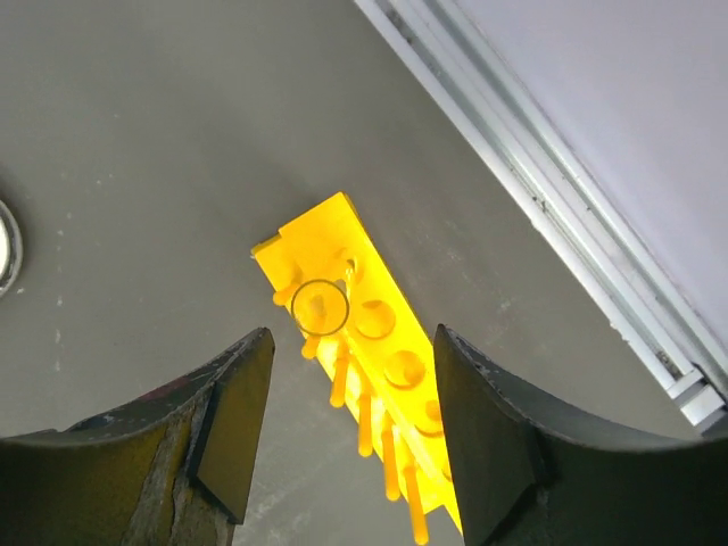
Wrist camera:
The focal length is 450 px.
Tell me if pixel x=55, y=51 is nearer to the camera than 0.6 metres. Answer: yes
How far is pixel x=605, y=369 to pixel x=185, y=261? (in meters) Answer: 0.323 metres
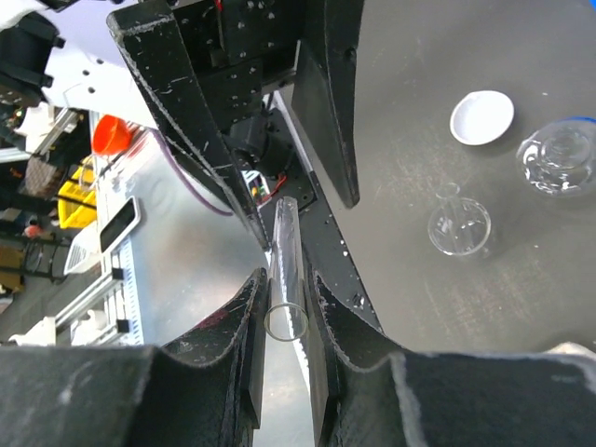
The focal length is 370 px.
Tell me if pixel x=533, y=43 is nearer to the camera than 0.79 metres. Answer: yes
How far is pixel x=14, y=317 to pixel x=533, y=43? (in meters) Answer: 3.855 metres
